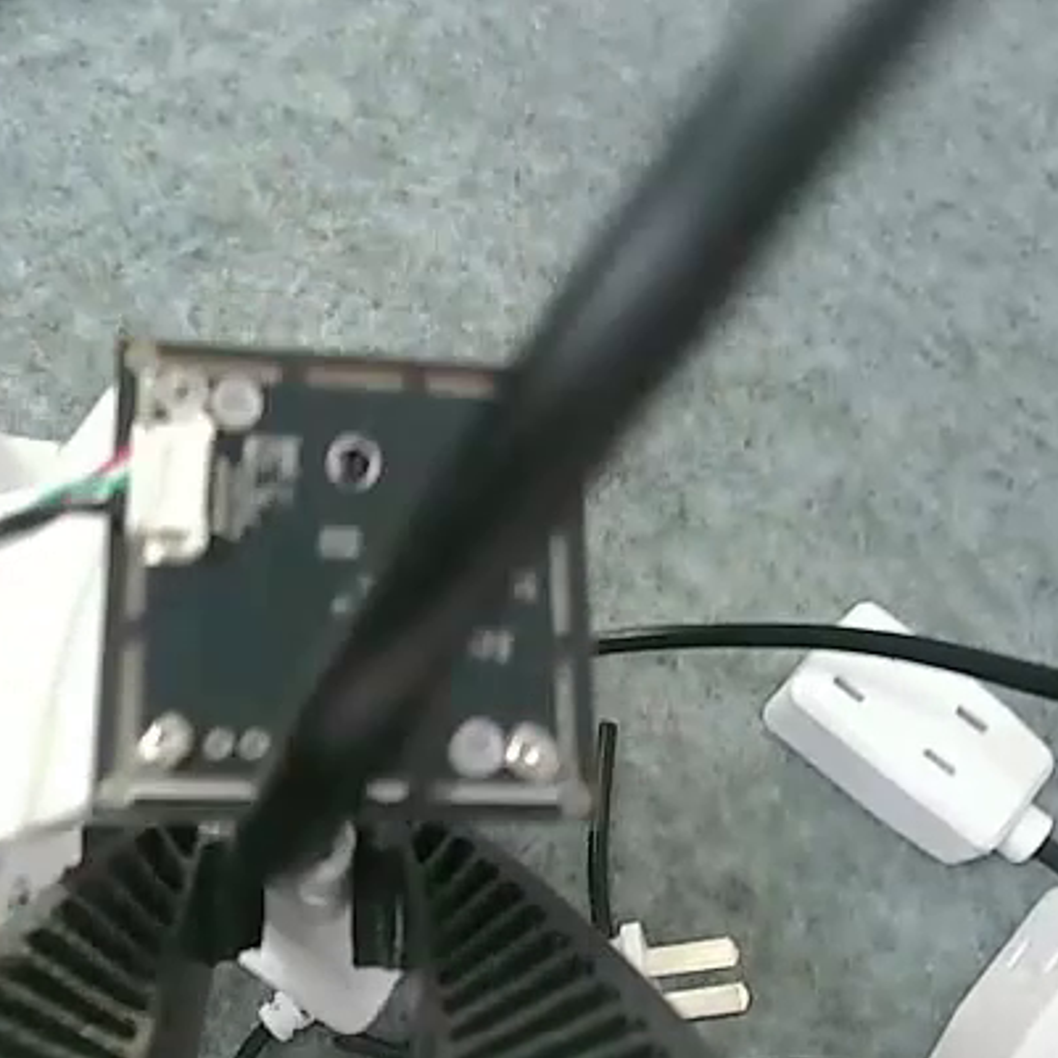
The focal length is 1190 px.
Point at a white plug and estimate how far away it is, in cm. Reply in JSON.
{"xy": [914, 740], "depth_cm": 23.0}
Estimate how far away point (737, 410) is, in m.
0.279
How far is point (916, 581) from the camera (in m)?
0.265
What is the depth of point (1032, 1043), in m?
0.203
